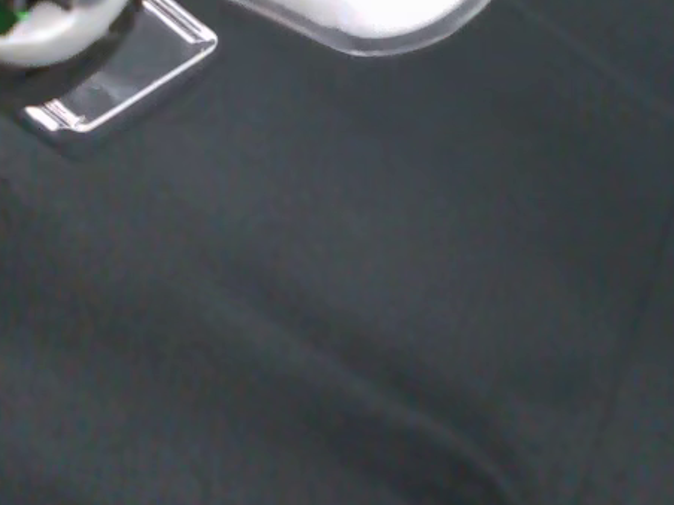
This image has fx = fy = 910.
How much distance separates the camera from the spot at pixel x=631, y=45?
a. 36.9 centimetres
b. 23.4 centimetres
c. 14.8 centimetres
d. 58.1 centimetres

d

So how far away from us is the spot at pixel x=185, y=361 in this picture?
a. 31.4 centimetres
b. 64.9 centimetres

a

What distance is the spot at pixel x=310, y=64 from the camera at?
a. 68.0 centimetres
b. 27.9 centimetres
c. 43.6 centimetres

c

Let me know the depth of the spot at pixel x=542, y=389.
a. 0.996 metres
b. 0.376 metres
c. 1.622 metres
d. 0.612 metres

b

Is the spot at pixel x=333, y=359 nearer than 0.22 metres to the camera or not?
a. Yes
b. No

b

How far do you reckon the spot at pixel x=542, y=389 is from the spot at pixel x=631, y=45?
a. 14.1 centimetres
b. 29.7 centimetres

b

